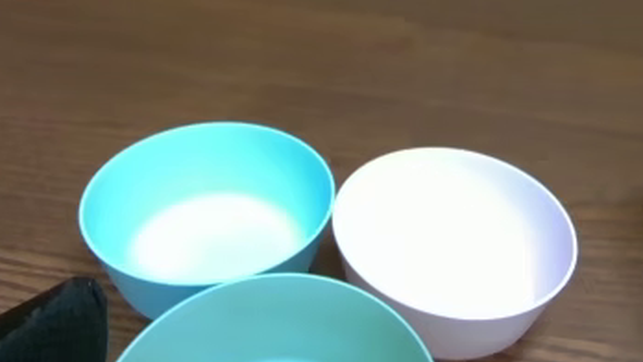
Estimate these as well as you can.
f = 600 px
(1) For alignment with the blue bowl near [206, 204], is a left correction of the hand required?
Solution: Yep
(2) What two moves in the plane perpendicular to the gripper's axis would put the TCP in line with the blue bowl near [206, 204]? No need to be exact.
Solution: 116 millimetres left; 137 millimetres down
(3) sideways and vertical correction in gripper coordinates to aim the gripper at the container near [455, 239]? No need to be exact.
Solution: 28 millimetres right; 151 millimetres down
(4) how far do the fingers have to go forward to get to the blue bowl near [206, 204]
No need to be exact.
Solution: ~213 millimetres
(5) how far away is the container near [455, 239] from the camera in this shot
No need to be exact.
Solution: ~342 millimetres
